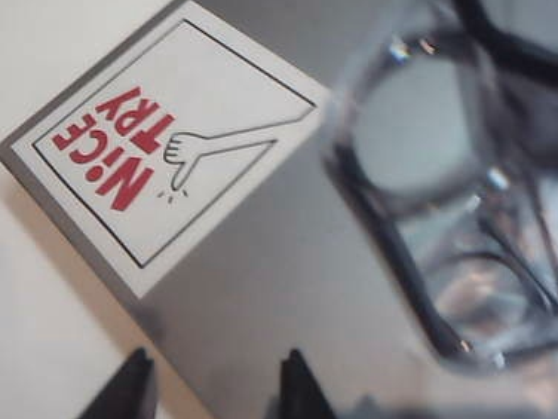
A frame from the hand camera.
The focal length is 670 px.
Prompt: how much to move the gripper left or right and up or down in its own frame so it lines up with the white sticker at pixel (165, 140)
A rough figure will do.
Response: Left by 1 in; down by 2 in.

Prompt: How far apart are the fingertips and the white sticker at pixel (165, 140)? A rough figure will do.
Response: Approximately 6 in.

